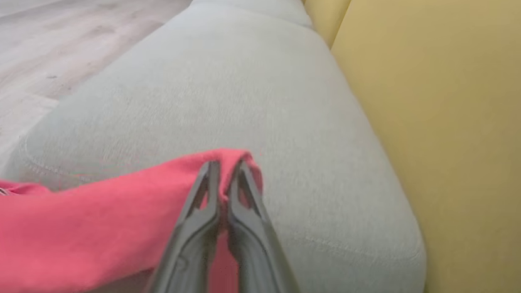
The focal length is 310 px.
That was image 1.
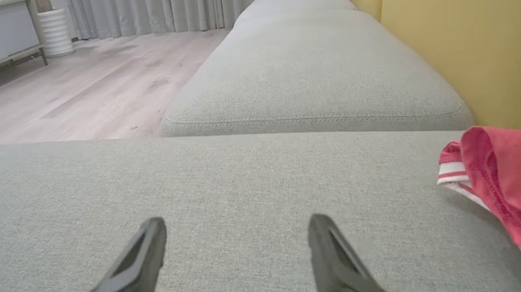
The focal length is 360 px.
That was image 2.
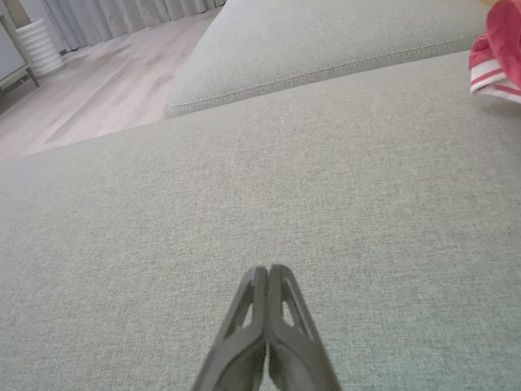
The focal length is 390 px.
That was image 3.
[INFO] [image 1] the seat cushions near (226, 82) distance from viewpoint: 547 millimetres
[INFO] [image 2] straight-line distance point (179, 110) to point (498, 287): 554 millimetres
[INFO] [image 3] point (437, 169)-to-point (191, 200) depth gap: 39 millimetres
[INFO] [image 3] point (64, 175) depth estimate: 381 millimetres
